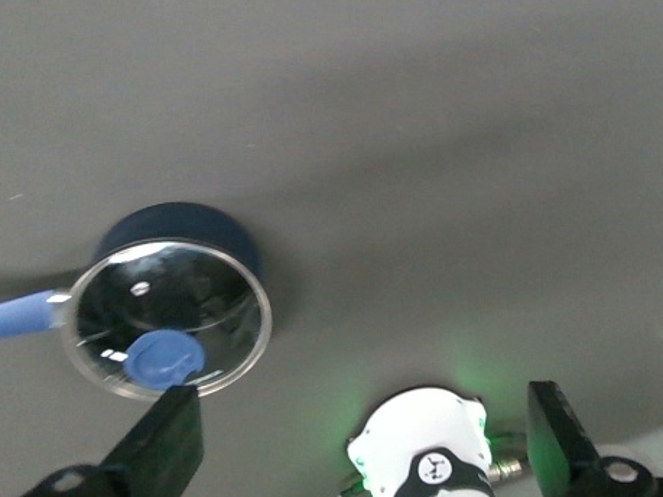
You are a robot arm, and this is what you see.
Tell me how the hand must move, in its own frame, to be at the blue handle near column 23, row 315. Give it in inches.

Left 12.2 inches, down 2.2 inches and forward 11.8 inches.

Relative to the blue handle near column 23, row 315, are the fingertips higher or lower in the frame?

Lower.

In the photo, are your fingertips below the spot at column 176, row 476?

No.

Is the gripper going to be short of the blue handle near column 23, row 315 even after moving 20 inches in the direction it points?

No.

